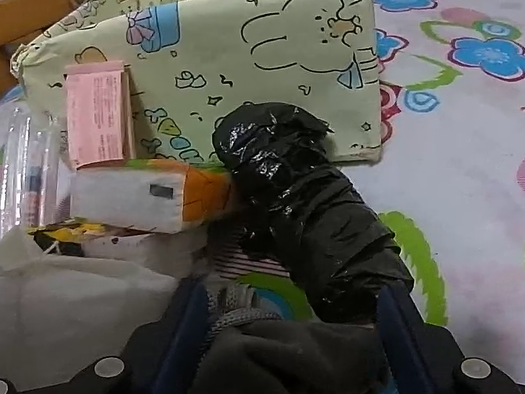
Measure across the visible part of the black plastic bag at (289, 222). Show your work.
Physical span ~ 5.3 cm
Edge pixels: (247, 249), (351, 185)
Span in pixels = sqrt((351 - 247)**2 + (249 - 185)**2) = 122 px
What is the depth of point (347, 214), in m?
0.155
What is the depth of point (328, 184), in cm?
16.6
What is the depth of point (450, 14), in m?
0.370
